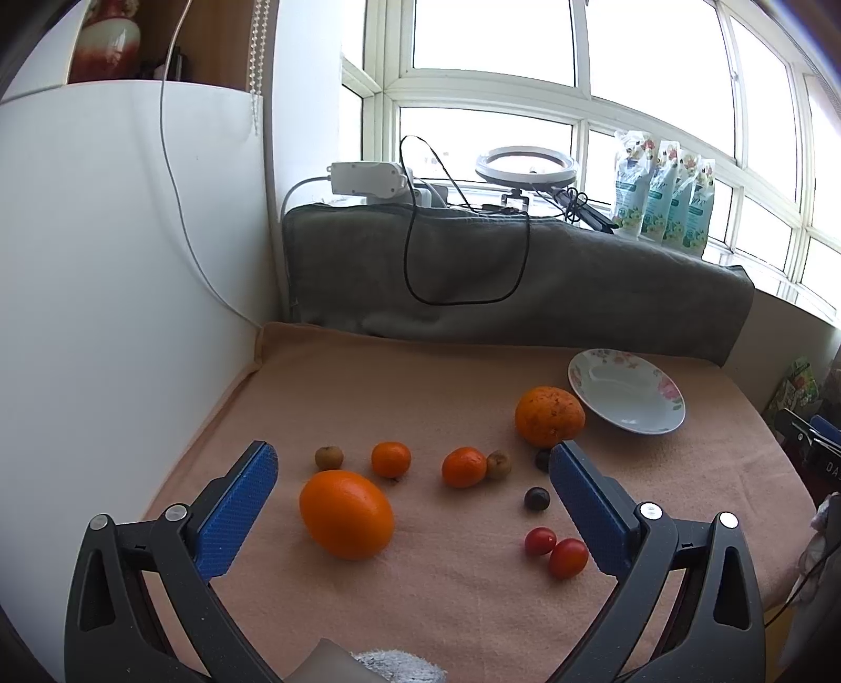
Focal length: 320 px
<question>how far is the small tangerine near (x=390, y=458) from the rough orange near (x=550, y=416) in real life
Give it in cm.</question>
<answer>Around 15.7 cm</answer>
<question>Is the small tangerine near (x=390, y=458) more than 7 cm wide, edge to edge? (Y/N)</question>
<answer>N</answer>
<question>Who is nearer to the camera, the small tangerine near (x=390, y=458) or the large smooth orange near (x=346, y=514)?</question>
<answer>The large smooth orange</answer>
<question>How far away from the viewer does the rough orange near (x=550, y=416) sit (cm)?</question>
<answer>Around 29.0 cm</answer>
